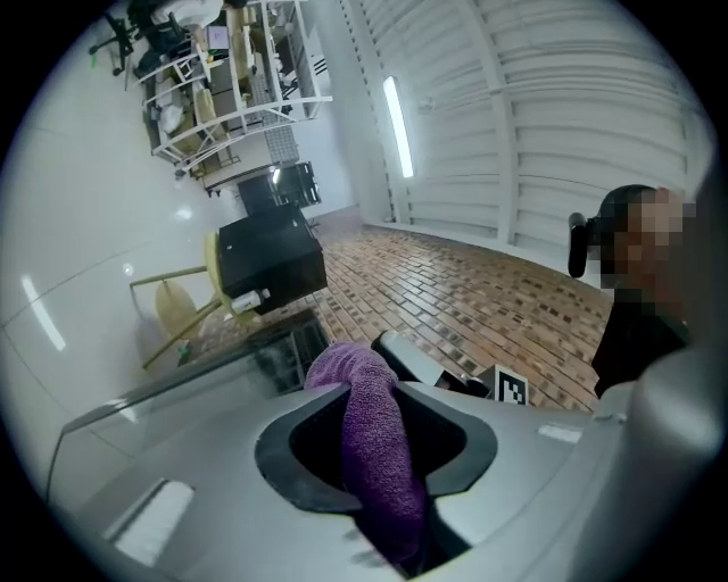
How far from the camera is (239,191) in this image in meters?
3.033

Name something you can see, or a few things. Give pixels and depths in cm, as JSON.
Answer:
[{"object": "purple cloth", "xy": [378, 448], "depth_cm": 6.9}]

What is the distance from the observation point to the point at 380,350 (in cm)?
18.1

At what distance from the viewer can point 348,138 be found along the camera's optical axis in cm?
216.5

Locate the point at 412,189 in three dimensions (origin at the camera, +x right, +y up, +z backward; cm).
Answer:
(63.8, 153.2, -228.4)

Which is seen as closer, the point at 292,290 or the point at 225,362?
the point at 225,362

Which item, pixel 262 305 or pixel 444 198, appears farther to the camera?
pixel 444 198

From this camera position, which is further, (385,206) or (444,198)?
(385,206)

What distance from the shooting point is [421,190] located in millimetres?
2155

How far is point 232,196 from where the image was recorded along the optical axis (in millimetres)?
3036

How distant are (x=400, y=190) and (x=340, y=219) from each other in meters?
1.643

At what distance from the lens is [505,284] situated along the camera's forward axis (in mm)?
842

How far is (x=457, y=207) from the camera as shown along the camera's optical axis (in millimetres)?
1794

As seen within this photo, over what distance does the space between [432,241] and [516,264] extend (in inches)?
31.51

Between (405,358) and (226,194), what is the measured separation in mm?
4939

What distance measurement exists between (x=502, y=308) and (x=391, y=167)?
102.64 inches

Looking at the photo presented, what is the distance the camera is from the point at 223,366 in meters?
0.182

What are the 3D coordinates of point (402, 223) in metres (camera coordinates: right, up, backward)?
(0.522, 1.099, -2.598)
